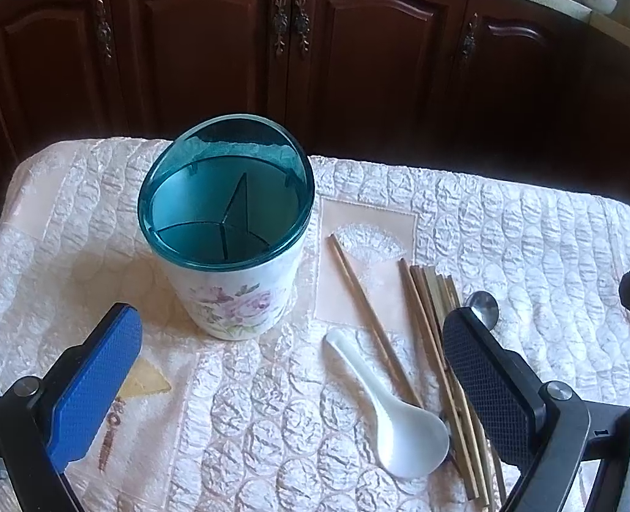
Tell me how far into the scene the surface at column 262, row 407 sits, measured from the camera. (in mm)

265 mm.

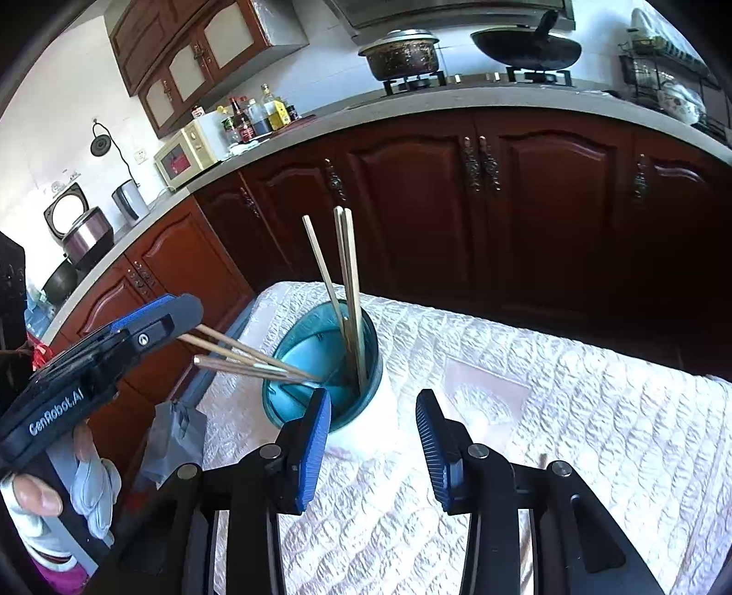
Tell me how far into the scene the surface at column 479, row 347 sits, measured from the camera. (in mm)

284 mm.

